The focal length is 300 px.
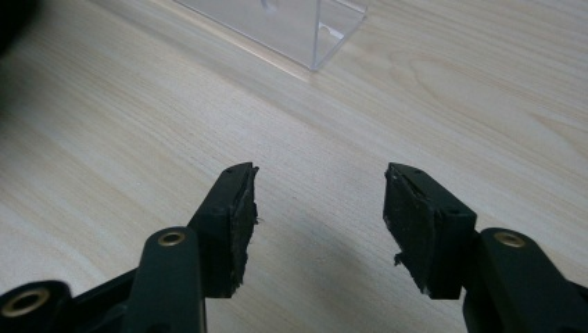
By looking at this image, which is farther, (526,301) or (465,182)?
(465,182)

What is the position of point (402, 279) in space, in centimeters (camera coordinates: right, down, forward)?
(4.5, 4.7, 12.3)

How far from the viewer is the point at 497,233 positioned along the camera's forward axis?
0.07m

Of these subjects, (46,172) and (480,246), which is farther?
(46,172)

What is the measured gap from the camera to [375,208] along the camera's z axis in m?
0.14

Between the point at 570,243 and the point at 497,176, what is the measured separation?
0.04 meters

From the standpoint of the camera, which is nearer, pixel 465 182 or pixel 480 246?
pixel 480 246

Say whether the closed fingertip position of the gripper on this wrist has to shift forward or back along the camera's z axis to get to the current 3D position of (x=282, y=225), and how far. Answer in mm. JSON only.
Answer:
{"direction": "forward", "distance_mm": 20}

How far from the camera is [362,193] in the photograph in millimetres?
141

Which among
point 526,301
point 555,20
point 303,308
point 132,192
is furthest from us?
point 555,20

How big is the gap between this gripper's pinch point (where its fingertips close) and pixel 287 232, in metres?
0.03

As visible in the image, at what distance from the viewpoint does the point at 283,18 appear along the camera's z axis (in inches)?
6.72

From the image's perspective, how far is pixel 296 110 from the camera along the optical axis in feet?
0.53

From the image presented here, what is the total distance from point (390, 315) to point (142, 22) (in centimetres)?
21.5

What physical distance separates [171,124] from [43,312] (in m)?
0.12

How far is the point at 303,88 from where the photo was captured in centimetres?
16.9

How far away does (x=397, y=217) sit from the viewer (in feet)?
0.29

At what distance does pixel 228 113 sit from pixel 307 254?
84mm

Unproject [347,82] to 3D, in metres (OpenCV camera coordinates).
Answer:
(0.031, -0.048, 0.172)

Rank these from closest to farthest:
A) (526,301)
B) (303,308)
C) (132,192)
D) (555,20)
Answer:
1. (526,301)
2. (303,308)
3. (132,192)
4. (555,20)

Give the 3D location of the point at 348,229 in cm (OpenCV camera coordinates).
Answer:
(2.4, 2.8, 13.2)

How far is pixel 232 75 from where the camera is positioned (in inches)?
6.79

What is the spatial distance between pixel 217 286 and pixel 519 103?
184 millimetres

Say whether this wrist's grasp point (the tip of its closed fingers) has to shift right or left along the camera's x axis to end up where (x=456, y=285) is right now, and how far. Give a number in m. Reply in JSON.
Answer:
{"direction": "right", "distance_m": 0.030}

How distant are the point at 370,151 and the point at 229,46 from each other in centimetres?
10.7

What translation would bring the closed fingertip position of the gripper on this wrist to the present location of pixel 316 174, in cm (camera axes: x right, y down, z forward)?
(0.2, -0.3, 3.2)

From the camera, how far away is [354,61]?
0.588 ft
